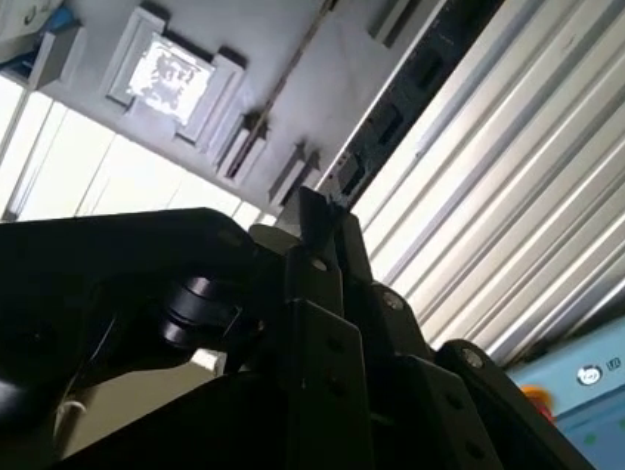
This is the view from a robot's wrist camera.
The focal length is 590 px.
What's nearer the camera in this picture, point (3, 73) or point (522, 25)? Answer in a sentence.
The nearer to the camera, of point (3, 73) and point (522, 25), is point (3, 73).
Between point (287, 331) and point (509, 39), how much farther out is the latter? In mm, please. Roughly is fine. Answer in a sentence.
The depth of point (509, 39) exceeds that of point (287, 331) by 240 mm.
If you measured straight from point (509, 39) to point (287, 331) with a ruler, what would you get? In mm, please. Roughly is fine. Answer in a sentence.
Measured in 3D, the distance from point (509, 39) to point (287, 331) is 294 mm.
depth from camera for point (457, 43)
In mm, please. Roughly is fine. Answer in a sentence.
Point (457, 43) has a depth from the camera of 134 mm.
